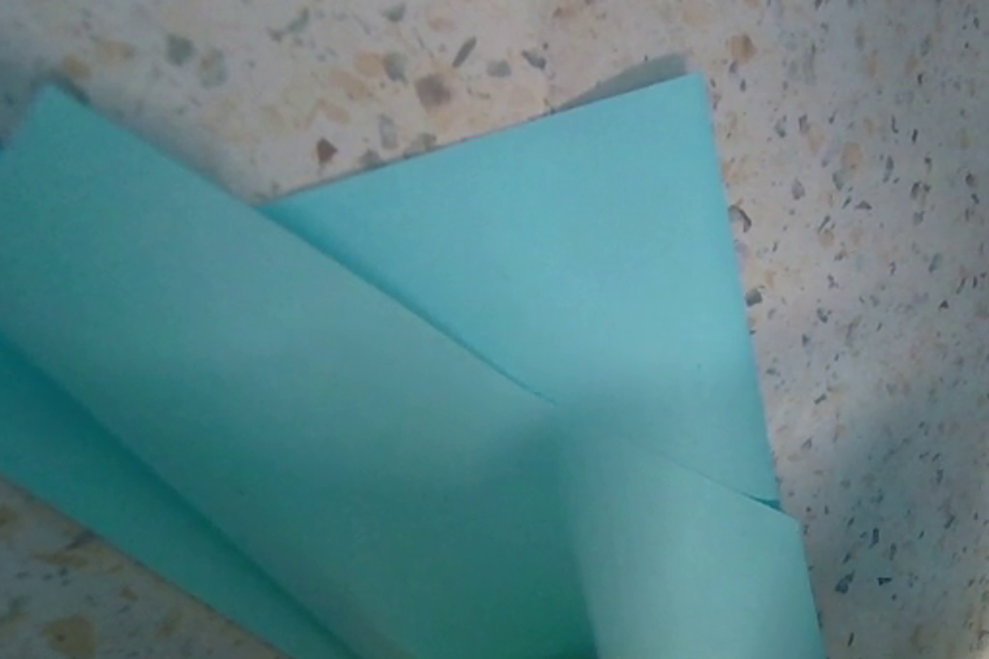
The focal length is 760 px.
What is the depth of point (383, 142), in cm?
6.7
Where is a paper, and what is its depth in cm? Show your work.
Position in the image: (422, 499)
Edges: (317, 618), (470, 354)
Size in pixels = √((470 - 317)² + (618 - 354)²) = 305 px
Actual size ≈ 2.9 cm
Depth = focal length · actual size / size in pixels = 760 · 2.9 / 305 = 7.2 cm
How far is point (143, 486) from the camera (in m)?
0.061
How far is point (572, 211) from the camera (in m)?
0.079
